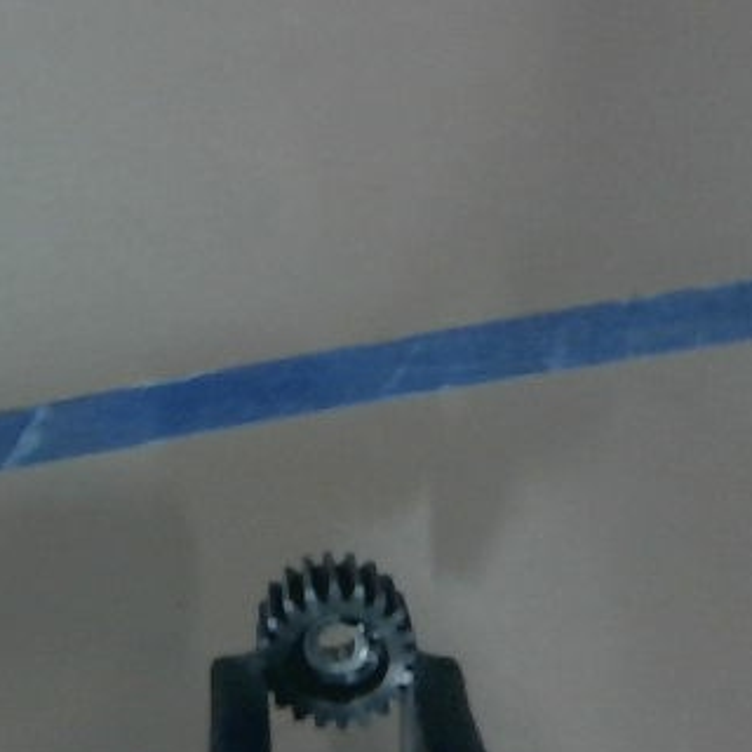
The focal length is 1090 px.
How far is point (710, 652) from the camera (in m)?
0.193
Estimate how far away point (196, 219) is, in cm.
17.4
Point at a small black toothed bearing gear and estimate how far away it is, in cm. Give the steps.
Pixel: (332, 623)
Opposite edges: (316, 562), (355, 720)
Apparent size = sqrt((355 - 316)^2 + (720 - 562)^2) = 163 px
Physical size ≈ 2.3 cm
Distance from the camera = focal length * physical size / apparent size = 1090 * 2.3 / 163 = 15.4 cm
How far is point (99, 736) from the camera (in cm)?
19.6
